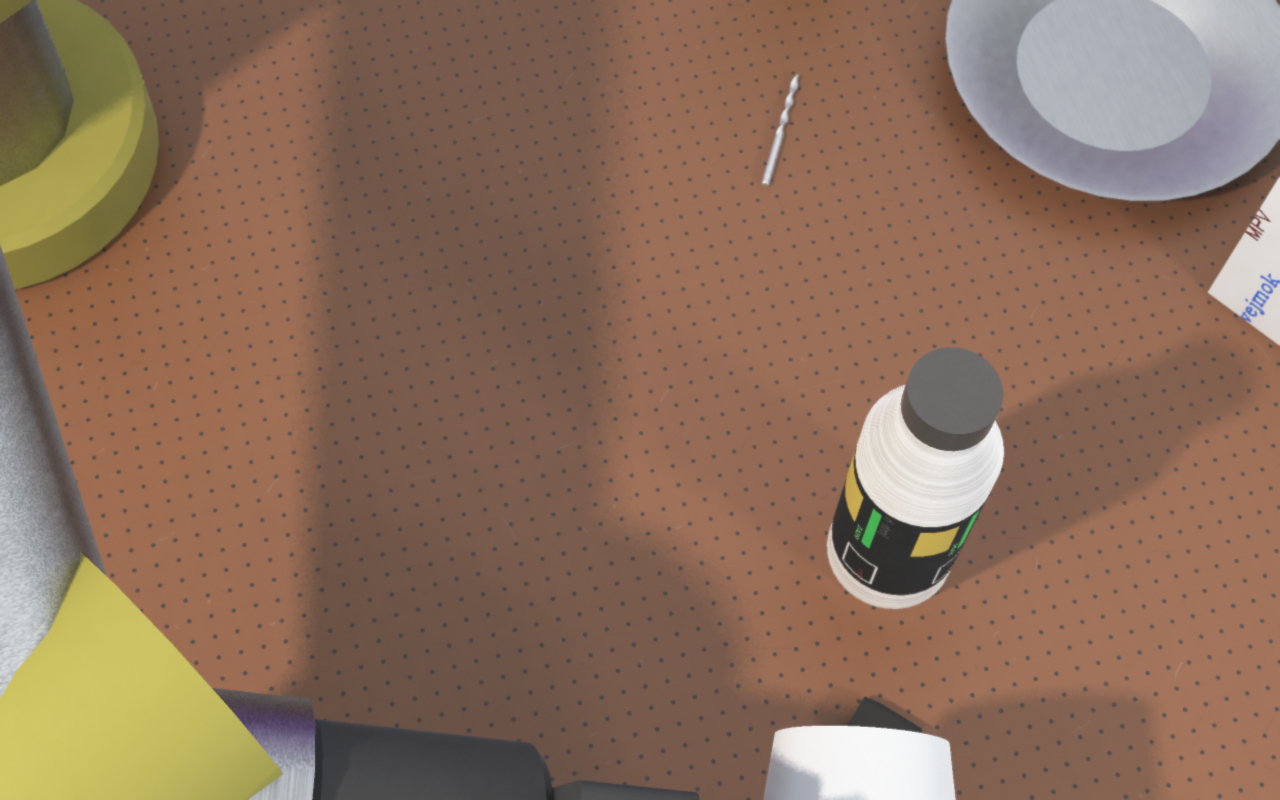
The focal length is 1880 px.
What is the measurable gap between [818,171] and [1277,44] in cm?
20.3

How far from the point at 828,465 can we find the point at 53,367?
302mm

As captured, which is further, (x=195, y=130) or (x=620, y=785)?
(x=195, y=130)

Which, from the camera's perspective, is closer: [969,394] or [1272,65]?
[969,394]

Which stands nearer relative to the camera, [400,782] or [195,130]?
[400,782]

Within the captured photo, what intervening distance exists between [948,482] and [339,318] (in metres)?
0.265

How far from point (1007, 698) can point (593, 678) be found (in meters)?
0.151

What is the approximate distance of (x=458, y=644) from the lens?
2.250ft

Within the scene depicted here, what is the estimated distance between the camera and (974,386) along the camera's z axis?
0.584m

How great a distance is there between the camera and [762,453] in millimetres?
722

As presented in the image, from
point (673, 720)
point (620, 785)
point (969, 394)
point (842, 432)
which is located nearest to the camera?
point (620, 785)

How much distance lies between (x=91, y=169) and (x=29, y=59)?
5.4cm

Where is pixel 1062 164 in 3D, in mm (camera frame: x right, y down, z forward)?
(172, -96, 766)

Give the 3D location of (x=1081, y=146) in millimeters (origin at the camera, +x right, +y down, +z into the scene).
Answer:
(183, -105, 781)

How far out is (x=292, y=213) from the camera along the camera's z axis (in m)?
0.762

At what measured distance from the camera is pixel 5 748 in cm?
45.8

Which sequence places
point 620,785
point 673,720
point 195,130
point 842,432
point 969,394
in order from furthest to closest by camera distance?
point 195,130, point 842,432, point 673,720, point 969,394, point 620,785

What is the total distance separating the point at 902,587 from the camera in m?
0.675

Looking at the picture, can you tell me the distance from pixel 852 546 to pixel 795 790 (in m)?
0.131

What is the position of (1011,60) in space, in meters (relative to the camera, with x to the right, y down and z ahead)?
(0.158, -0.144, 0.799)

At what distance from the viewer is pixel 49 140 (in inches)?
28.58

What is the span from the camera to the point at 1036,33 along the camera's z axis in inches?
31.78

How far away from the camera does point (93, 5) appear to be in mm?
804
